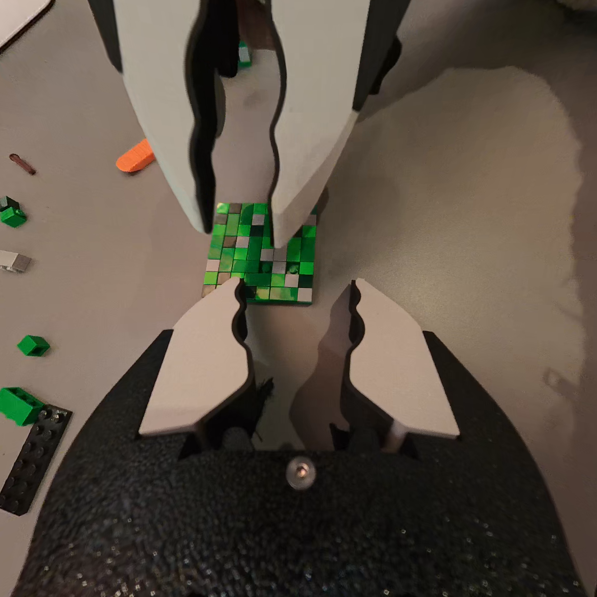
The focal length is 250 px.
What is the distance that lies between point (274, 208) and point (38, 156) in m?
0.236

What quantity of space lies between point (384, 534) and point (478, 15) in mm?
342

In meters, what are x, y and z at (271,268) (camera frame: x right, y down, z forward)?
(-0.016, -0.018, 0.148)

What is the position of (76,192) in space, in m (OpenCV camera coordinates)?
(-0.164, -0.078, 0.185)

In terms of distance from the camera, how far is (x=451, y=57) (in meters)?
0.194

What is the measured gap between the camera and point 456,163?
0.547 ft

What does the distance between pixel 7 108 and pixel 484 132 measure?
1.268ft

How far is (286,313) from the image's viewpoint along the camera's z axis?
0.481 ft

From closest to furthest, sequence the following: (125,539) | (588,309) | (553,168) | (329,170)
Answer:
(125,539) → (329,170) → (588,309) → (553,168)

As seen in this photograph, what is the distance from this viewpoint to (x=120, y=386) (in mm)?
70

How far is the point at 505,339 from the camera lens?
133mm

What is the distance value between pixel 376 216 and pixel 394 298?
5.5cm

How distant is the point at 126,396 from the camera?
0.221 ft

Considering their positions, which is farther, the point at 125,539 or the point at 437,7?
the point at 437,7

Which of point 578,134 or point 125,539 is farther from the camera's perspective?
point 578,134

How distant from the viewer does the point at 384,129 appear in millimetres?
179

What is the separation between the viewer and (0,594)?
0.385 feet
